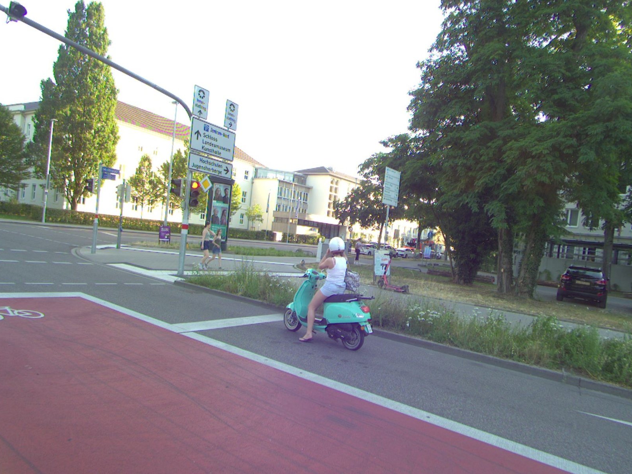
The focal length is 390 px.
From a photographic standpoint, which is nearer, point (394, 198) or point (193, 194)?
point (394, 198)

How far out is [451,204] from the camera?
1680 cm

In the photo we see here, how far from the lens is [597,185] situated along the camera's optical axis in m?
12.5

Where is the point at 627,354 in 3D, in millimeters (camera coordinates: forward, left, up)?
(5567, -4579, -1661)

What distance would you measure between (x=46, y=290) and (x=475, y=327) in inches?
331

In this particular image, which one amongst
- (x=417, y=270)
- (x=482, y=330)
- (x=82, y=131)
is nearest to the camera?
(x=482, y=330)

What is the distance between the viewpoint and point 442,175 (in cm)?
1773

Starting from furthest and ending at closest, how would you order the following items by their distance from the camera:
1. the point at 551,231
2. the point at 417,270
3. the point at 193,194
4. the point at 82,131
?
1. the point at 193,194
2. the point at 82,131
3. the point at 417,270
4. the point at 551,231

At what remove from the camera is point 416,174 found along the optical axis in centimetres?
1837

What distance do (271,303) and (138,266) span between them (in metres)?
7.10

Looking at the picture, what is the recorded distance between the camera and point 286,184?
7605 centimetres

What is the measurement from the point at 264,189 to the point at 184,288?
65809 millimetres

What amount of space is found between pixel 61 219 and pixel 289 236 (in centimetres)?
3045

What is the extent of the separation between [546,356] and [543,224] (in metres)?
10.1

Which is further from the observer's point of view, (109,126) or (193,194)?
(193,194)

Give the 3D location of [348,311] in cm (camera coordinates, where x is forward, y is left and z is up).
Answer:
(602, -52, -111)

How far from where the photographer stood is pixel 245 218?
76.6m

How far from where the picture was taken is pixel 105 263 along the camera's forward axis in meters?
13.9

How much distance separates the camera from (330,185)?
78864mm

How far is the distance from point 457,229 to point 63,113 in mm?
37730

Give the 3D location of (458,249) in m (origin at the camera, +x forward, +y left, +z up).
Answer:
(19.89, -7.31, -0.62)

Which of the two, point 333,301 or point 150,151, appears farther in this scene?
point 150,151

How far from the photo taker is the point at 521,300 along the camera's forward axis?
47.3 ft
